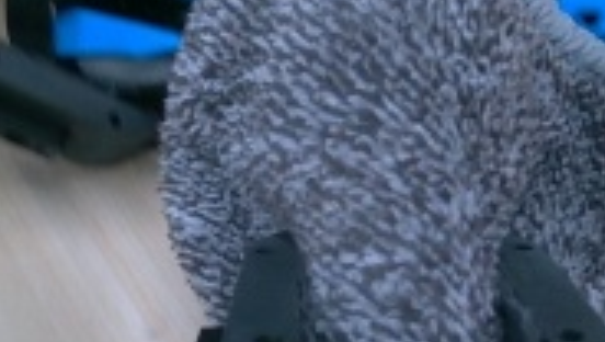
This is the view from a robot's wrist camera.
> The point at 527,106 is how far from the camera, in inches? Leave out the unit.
3.9
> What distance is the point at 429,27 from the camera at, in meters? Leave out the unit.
0.095
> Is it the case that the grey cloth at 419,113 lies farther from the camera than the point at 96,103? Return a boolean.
False
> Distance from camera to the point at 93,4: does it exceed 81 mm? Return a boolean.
True
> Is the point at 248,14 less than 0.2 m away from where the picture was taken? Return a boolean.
True
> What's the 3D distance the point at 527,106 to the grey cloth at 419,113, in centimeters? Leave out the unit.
1.7
